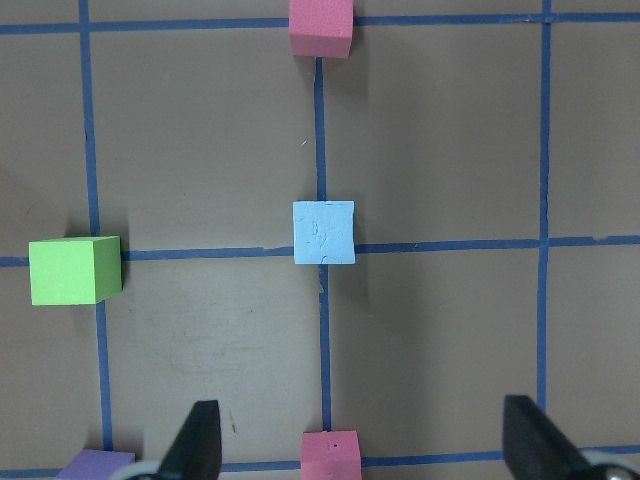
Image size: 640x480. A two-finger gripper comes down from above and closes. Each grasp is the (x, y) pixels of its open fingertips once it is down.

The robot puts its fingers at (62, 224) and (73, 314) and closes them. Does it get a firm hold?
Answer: Yes

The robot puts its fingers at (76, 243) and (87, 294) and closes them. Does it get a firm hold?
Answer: No

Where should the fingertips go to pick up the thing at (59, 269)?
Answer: [[54, 230], [104, 306]]

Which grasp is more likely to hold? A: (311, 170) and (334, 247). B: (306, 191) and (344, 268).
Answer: B

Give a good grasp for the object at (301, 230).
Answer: [[285, 232], [361, 231]]

